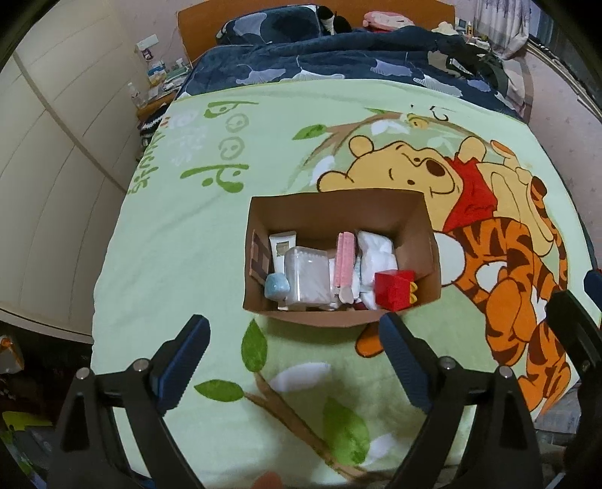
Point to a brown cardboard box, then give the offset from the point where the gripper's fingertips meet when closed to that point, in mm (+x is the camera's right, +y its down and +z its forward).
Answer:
[335, 209], offset (50, -97, 180)

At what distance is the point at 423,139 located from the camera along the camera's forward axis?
18.34 inches

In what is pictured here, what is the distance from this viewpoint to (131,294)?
45.2 cm

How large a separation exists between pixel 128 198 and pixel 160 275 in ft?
1.092

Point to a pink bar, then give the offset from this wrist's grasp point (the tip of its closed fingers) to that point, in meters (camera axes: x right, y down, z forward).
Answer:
(344,260), offset (0.067, -0.027, 0.202)

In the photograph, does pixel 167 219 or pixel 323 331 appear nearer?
pixel 323 331

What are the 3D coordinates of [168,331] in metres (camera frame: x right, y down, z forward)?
(-0.273, 0.161, 0.410)

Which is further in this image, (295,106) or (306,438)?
(295,106)

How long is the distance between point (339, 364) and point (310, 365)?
48mm

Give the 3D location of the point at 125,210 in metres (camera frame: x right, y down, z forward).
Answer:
(-0.528, -0.134, 0.549)

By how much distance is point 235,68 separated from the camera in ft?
2.511

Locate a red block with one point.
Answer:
(393,288)

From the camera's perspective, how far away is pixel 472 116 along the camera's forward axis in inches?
18.71

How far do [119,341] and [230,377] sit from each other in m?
0.325

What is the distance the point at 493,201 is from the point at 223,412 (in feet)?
2.330

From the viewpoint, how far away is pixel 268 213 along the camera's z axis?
327 millimetres

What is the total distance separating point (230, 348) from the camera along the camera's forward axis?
0.384m

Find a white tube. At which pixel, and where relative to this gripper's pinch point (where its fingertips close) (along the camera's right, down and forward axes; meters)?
[282,248], offset (-0.024, -0.044, 0.225)

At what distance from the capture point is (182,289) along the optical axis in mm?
440

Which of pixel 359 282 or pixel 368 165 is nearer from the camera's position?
pixel 359 282

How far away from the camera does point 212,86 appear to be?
2.462 feet

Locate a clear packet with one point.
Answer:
(307,275)
